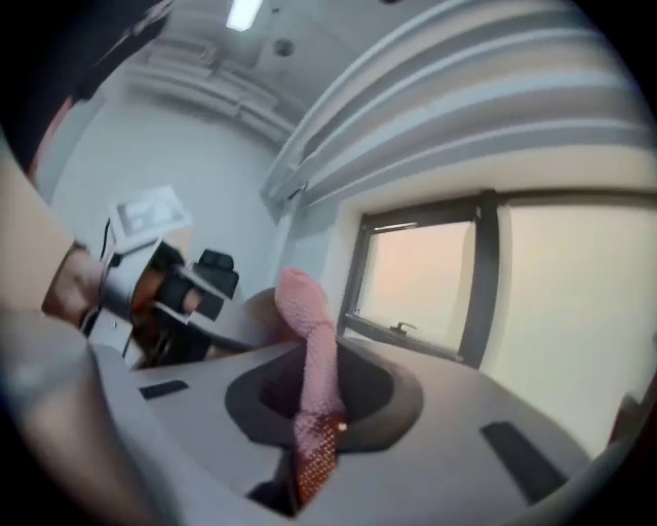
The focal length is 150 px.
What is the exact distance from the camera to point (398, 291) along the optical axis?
0.953m

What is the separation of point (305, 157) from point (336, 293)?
5.516 feet

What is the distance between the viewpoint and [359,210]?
1241 mm

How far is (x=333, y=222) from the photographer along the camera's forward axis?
3.815 feet

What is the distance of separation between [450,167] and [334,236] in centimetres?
81.4

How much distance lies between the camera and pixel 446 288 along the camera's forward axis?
0.721m

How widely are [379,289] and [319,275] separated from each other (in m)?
0.442

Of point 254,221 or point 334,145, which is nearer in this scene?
point 334,145

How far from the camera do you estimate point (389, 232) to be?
110.5 cm

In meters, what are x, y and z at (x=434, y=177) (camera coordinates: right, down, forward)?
(0.532, -0.415, 0.632)

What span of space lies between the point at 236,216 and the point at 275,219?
0.478m

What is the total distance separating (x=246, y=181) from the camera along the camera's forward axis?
5.385 feet

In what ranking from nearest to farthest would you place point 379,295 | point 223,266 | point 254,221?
1. point 379,295
2. point 223,266
3. point 254,221

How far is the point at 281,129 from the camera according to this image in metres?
1.471

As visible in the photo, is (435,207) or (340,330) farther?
(340,330)

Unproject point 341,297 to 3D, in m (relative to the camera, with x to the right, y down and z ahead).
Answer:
(0.102, 0.292, 1.194)

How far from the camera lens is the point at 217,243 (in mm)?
1508

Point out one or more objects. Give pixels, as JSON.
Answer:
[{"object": "cloth", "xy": [314, 349]}]
